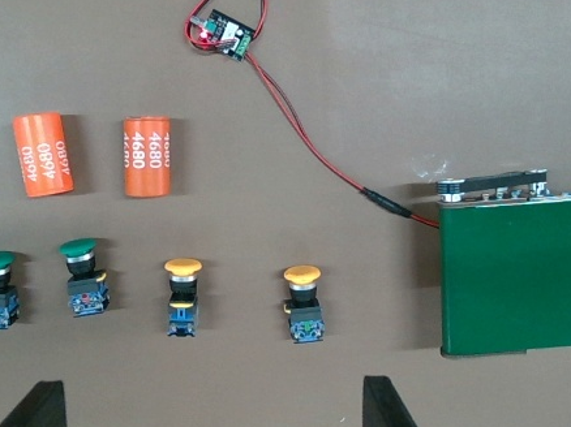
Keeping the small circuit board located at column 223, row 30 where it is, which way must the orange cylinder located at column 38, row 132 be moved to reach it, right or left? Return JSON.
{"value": "right"}
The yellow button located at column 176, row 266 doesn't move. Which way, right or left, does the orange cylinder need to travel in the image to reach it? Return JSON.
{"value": "right"}
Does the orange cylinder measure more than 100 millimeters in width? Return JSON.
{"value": false}
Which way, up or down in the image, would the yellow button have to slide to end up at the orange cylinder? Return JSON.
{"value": "up"}
